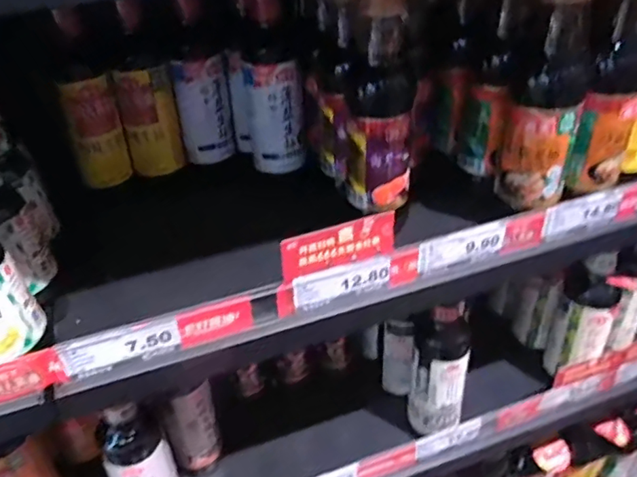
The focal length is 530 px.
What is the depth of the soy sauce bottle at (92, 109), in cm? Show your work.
Opposite edges: (63, 6), (109, 189)
True size ≈ 21.3 cm
Size in pixels = √((109 − 63)² + (189 − 6)²) = 189 px
Depth = focal length × true size ÷ size in pixels = 530 × 21.3 ÷ 189 = 59.7 cm
